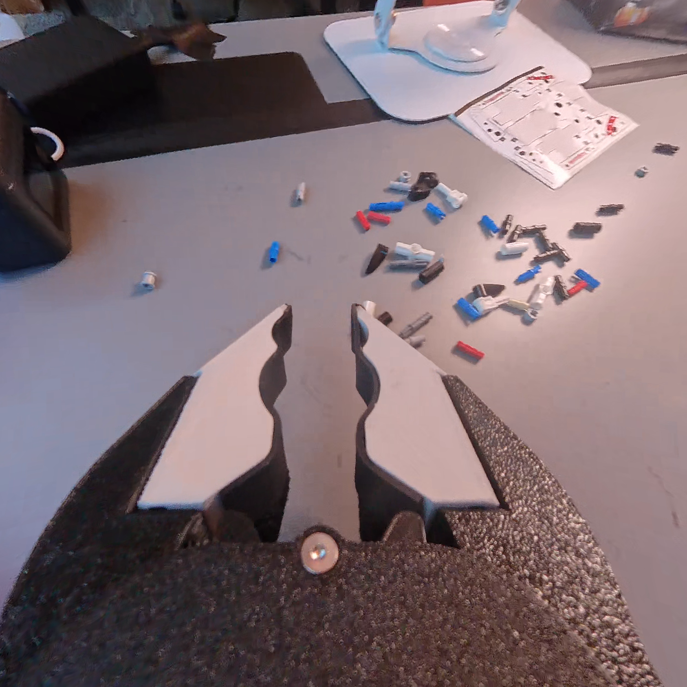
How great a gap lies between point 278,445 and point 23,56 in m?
0.350

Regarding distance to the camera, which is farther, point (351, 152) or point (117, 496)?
point (351, 152)

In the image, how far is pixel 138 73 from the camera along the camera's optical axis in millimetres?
252

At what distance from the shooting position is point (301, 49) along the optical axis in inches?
12.33

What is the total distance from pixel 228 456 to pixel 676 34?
23.46 inches

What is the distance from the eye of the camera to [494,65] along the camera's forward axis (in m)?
0.317

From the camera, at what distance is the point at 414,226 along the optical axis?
22.9 centimetres

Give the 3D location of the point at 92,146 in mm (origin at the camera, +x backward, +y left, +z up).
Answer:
(-232, 184, 144)

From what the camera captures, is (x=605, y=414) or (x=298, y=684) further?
(x=605, y=414)

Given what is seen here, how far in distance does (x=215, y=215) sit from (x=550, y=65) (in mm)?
356

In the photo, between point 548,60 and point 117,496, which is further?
point 548,60

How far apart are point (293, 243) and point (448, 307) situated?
0.106 metres

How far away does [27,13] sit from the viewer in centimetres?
149.6

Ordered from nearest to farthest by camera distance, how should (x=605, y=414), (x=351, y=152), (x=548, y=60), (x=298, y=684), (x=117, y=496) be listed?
(x=298, y=684), (x=117, y=496), (x=605, y=414), (x=351, y=152), (x=548, y=60)

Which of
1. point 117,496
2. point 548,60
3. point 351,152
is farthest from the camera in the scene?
point 548,60

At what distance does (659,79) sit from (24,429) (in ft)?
1.916

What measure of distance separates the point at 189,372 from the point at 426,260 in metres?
0.156

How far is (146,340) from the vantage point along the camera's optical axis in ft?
0.570

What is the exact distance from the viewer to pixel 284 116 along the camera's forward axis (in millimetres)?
267

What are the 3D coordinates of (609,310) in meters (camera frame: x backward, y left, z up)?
(-0.213, -0.165, 0.020)

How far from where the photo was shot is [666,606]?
0.482 ft

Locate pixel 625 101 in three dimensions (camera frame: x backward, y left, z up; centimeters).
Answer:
(-31.9, -26.0, 22.4)

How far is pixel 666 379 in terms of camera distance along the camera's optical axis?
19.6 cm
